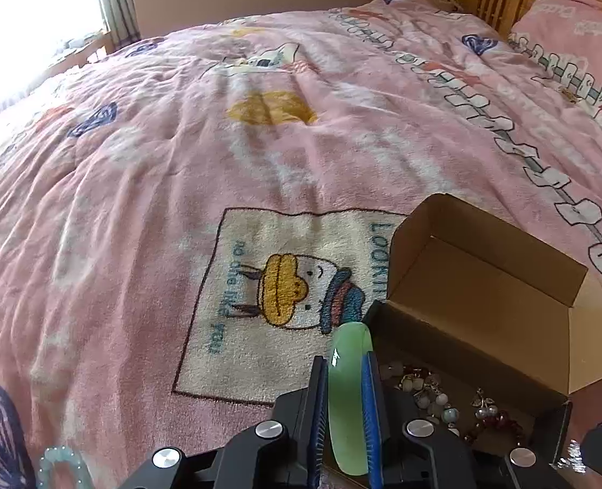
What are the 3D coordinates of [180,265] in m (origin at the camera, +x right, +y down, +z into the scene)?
(-0.103, 0.015, 0.269)

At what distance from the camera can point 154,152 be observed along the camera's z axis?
401 millimetres

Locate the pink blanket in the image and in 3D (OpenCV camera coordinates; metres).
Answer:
(129, 186), at (-0.202, -0.072, 0.351)

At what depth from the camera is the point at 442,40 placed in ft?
2.368

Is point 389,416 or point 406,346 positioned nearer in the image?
point 389,416

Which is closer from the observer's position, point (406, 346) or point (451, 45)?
point (406, 346)

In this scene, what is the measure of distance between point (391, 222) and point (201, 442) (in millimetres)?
232

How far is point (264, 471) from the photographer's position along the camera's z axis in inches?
2.54

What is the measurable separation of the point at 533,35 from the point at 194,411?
1099 millimetres

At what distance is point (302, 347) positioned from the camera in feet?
0.722

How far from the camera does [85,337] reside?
0.226 meters

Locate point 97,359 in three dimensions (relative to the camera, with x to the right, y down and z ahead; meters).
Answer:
(-0.162, 0.082, 0.213)

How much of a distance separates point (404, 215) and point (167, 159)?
0.942 ft

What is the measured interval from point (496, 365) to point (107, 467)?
10.70 inches

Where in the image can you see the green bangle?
[347, 402]

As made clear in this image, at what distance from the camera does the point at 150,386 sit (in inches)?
7.79

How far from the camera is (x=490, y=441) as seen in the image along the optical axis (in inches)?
6.37

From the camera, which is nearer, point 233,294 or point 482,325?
point 482,325

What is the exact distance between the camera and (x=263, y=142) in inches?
15.41
